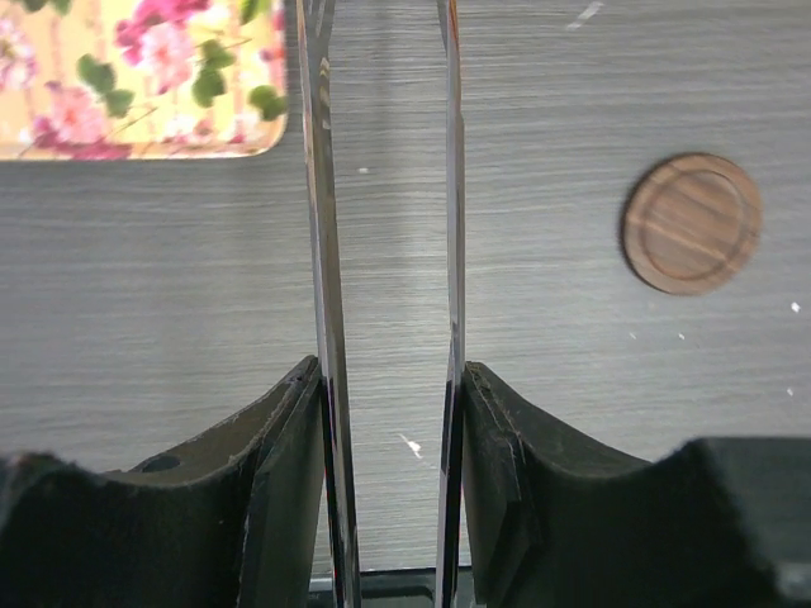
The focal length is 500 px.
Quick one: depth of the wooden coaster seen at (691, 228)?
~31.5 cm
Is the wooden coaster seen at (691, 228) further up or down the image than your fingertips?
up
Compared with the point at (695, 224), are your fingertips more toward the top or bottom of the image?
bottom
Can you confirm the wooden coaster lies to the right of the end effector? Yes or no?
yes
